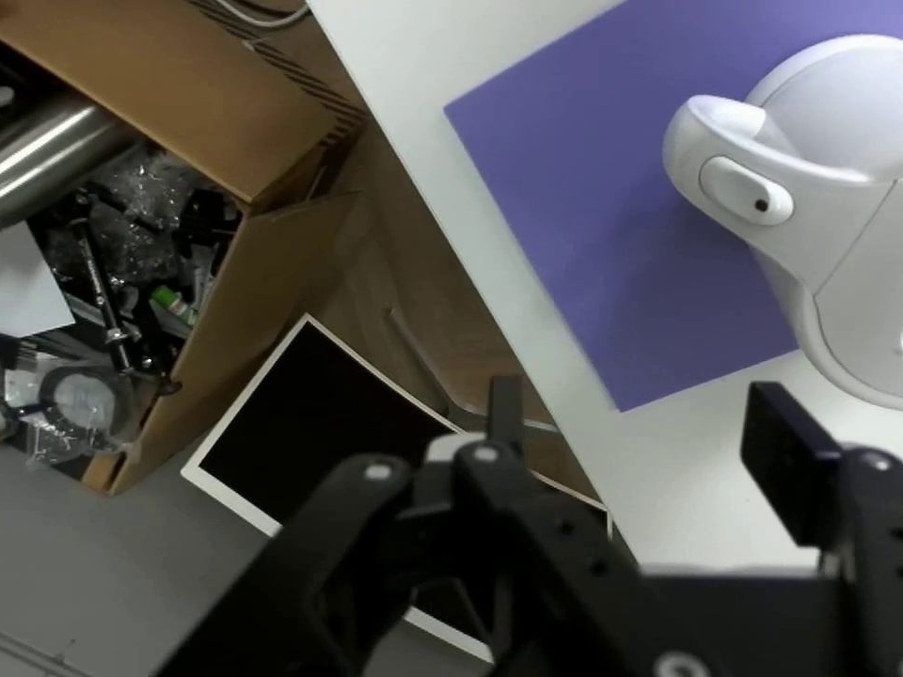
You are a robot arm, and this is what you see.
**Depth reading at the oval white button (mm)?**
about 266 millimeters

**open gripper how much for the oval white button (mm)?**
about 17 millimeters

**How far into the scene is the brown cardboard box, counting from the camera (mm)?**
about 987 millimeters

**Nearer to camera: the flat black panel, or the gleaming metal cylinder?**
the gleaming metal cylinder

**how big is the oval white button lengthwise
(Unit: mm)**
about 39 millimeters

